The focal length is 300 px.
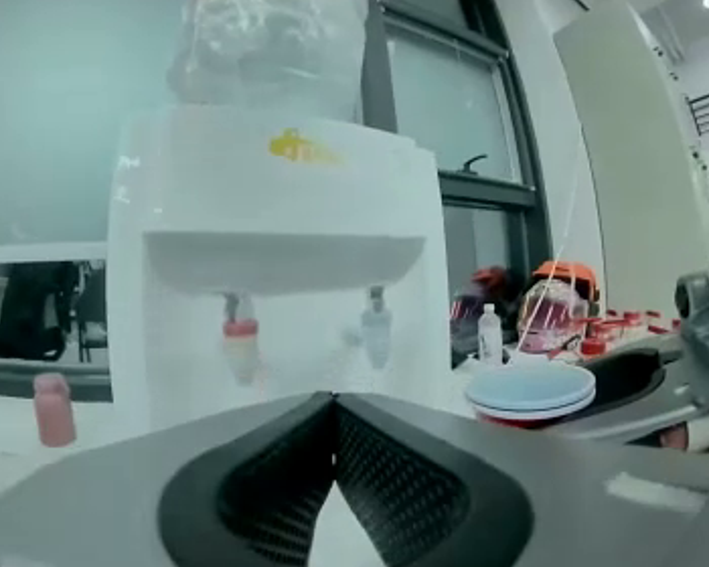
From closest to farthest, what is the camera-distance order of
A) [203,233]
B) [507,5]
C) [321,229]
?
[203,233], [321,229], [507,5]

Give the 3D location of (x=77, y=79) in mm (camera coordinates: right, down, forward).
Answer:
(-851, -611, 599)

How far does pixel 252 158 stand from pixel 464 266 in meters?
1.503

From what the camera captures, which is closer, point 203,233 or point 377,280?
point 203,233

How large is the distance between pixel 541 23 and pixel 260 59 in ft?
5.880

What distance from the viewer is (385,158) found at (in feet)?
0.866

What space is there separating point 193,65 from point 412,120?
1.067 metres

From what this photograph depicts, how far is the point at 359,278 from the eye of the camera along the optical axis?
0.938 feet

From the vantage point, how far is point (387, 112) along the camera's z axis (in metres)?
0.985

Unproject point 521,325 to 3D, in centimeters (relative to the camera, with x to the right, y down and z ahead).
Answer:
(67.4, 17.7, 117.7)

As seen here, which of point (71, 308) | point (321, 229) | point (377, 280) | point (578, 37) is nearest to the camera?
point (321, 229)

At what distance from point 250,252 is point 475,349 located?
111.3 centimetres

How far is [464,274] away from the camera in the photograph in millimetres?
1563

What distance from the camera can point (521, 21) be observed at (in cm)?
123.8

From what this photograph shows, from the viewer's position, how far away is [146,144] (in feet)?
0.586

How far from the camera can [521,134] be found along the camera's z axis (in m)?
1.350

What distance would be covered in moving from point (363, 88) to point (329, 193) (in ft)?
3.158

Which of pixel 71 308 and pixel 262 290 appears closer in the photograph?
pixel 262 290

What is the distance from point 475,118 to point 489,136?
0.382 ft

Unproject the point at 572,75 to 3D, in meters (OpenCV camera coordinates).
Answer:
(1.055, -0.937, 1.095)

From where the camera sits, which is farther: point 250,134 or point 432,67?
point 432,67

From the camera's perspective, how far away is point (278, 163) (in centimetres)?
21.9

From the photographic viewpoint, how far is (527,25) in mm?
1217
